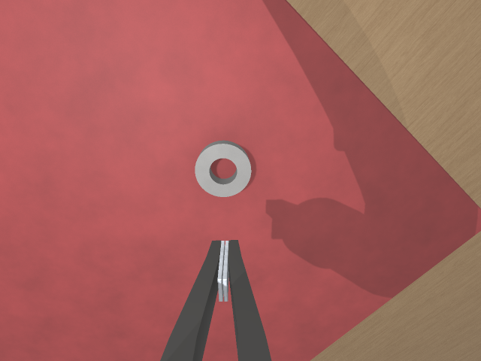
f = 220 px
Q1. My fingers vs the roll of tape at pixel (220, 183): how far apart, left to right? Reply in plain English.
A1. 1.1 centimeters to the left, more or less.

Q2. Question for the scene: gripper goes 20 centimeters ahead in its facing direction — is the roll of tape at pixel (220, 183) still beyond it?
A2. no

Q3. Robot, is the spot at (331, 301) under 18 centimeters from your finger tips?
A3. no

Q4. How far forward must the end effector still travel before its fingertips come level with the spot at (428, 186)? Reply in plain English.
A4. 14.0 centimeters forward.

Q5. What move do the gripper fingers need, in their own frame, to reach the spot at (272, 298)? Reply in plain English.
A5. It's 6.4 centimeters to the right, 20.2 centimeters down and 13.5 centimeters forward.

